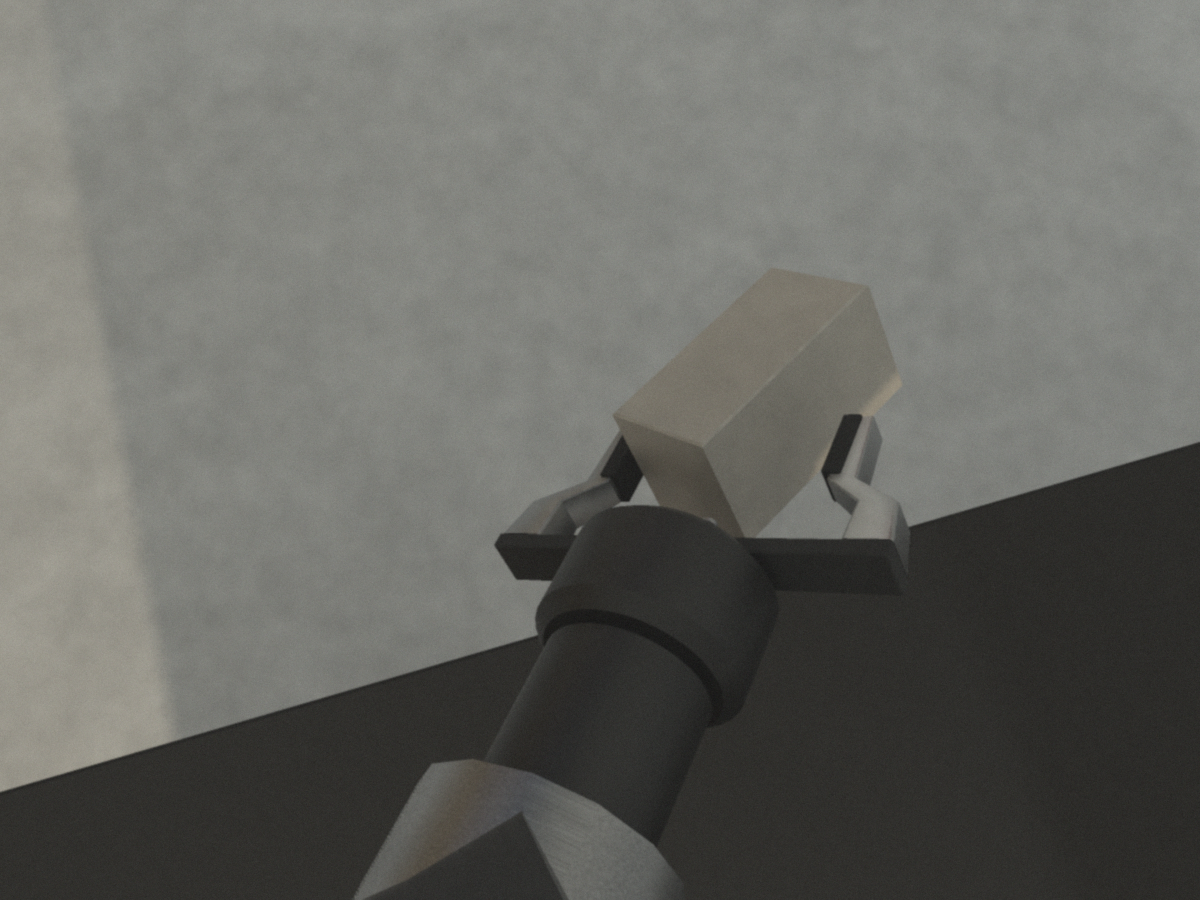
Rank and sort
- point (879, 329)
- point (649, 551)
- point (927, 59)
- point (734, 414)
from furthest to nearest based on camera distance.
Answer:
1. point (927, 59)
2. point (879, 329)
3. point (734, 414)
4. point (649, 551)

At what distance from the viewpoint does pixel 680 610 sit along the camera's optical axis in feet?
1.090

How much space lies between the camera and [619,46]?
4.441 feet

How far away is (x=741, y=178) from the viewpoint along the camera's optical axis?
129.9cm

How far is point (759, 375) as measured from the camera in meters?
0.398

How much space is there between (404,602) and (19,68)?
735 millimetres

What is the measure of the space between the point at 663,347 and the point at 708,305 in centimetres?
6.4

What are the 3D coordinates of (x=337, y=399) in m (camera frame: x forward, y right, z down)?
(1.224, -0.256, -0.049)

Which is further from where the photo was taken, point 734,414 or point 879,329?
point 879,329

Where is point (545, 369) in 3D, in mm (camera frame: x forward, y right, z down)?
(1232, -53, -79)

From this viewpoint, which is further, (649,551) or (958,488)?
(958,488)

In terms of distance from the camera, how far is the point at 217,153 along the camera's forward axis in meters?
1.316

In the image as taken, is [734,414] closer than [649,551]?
No

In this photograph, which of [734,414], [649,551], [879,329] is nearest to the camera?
[649,551]

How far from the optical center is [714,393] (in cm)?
40.1

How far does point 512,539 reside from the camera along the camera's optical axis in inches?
16.13

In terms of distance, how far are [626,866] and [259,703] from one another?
2.978ft

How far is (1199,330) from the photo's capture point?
1.237 meters

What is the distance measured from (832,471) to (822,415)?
4.4cm

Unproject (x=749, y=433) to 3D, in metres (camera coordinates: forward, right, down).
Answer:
(0.395, 0.047, -0.005)

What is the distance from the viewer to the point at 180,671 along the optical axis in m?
1.140

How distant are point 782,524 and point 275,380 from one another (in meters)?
0.511

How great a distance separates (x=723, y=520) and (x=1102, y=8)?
3.904ft
